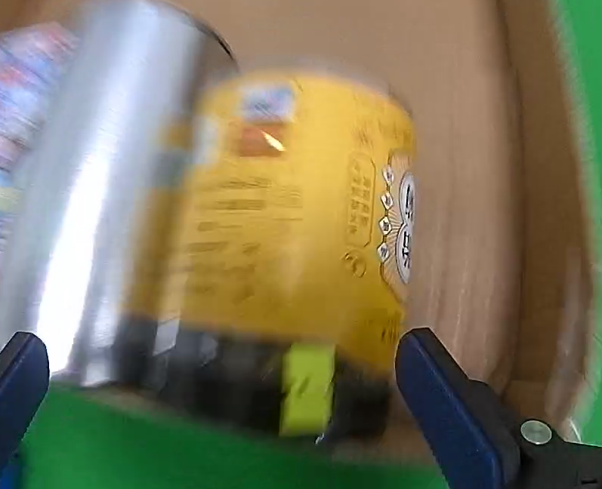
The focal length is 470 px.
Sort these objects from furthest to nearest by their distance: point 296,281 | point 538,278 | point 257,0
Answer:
point 257,0
point 538,278
point 296,281

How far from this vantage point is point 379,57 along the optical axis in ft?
0.786

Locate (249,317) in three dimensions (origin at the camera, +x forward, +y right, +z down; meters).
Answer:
(0.138, -0.015, 0.022)

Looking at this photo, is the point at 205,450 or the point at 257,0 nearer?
the point at 205,450

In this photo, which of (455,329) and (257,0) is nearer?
(455,329)

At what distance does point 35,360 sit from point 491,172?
0.669ft

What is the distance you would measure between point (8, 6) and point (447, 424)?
16.35 inches

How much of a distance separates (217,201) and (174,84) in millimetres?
71

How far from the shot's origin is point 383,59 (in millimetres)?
239

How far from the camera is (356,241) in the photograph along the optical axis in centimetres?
14.8

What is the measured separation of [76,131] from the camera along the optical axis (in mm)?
168

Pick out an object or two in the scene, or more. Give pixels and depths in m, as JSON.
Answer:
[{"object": "open brown cardboard box", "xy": [504, 43], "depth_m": 0.229}]

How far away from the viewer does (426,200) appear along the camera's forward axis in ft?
0.707

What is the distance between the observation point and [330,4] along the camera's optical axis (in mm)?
255

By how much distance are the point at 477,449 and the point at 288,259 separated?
0.270 ft

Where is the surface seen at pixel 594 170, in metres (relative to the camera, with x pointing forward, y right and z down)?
(0.207, 0.155, -0.034)

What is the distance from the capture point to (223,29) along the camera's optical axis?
26.5 centimetres

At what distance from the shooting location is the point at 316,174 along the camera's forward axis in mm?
148
